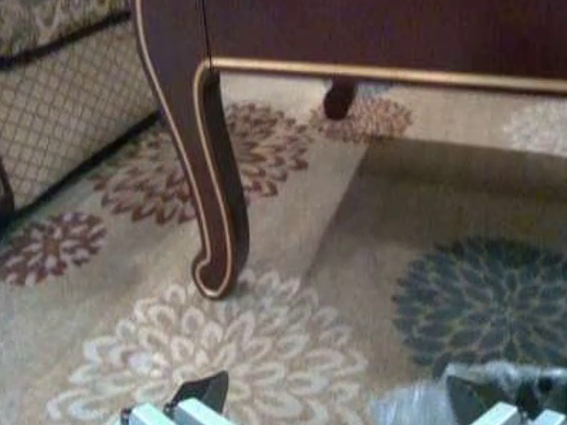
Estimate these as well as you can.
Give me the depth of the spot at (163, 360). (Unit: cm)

73.9

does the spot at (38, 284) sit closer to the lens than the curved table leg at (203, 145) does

No.

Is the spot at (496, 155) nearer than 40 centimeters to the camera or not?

No.

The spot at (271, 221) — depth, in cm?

99.0

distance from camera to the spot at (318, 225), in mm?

959

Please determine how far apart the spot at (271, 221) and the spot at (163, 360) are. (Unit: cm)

34.2

